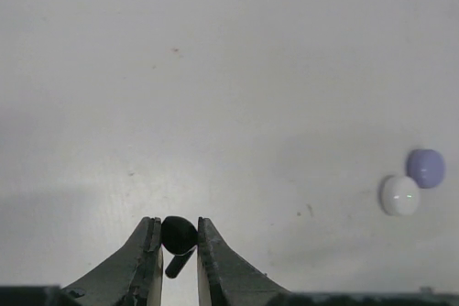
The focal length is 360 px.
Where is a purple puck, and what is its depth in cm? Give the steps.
Pixel: (427, 168)
Opposite edges: (426, 149), (426, 188)
Size in pixels = 188 - 149 = 39 px
Real size: about 4.7 cm
Depth = focal length * real size / size in pixels = 360 * 4.7 / 39 = 43.4 cm
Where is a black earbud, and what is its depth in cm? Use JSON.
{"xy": [178, 232], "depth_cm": 14.5}
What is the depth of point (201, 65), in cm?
33.9
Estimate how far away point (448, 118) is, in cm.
47.8
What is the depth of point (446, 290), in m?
0.470
